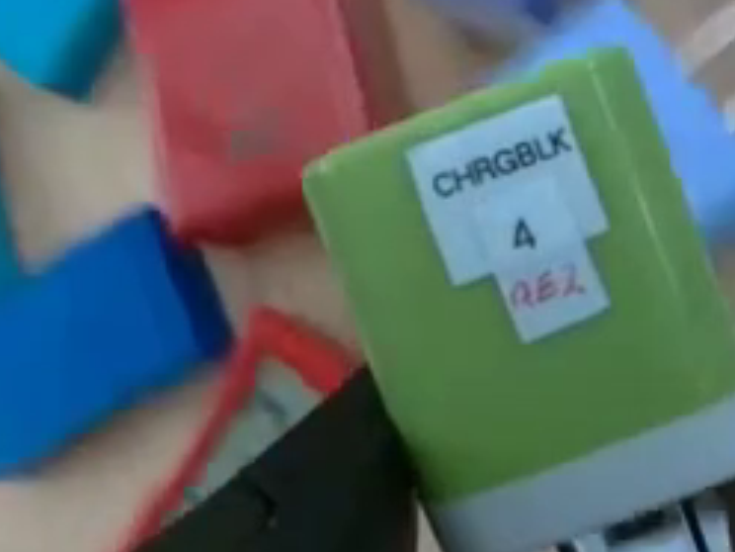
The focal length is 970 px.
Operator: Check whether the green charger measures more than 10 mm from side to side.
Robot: Yep
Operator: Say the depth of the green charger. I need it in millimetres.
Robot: 79 mm
